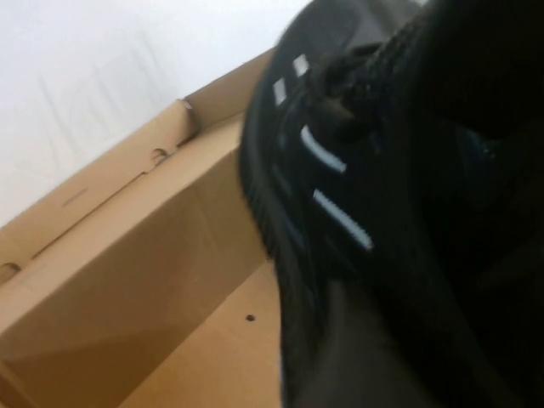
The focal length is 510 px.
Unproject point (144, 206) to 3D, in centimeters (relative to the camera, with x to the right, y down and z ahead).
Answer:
(-9.1, -0.6, 37.7)

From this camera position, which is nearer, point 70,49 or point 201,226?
point 201,226

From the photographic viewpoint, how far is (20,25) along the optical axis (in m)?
0.425

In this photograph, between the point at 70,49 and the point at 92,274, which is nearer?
the point at 92,274

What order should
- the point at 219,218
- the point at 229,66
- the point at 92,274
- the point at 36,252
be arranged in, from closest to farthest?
the point at 92,274 → the point at 219,218 → the point at 36,252 → the point at 229,66

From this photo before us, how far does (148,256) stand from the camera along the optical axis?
0.358 metres

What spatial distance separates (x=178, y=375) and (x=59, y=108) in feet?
0.883

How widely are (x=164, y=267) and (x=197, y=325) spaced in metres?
0.065

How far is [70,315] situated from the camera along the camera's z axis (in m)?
0.327

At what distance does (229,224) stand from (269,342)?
97 millimetres

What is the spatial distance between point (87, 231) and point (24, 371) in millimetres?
139

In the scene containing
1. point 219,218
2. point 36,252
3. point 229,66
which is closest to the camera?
point 219,218

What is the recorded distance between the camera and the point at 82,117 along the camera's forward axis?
1.630 ft

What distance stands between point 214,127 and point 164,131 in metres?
0.056

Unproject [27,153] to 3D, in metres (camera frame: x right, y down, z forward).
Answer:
(-0.220, -0.057, 0.474)

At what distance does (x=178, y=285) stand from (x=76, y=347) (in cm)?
8.4

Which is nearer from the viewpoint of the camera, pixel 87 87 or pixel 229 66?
pixel 87 87

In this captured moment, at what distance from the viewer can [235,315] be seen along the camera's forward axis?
0.407 metres

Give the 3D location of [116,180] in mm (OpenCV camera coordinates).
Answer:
(-152, -35, 516)

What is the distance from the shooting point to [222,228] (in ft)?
1.323

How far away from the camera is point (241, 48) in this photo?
61.1 cm

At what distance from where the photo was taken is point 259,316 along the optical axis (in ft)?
1.305

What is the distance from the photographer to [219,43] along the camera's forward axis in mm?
583
